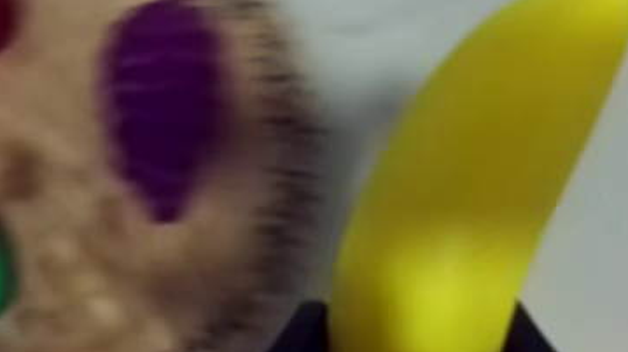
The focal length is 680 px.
- Point to the round wooden board, then give the depth in centimetres. Not visible? Then just say "NOT_FOUND".
- (56, 204), 35.1 cm
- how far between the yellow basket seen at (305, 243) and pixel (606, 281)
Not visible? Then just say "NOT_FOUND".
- NOT_FOUND
- Say the depth of pixel (56, 30).
- ~36.3 cm
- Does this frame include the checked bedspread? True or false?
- false
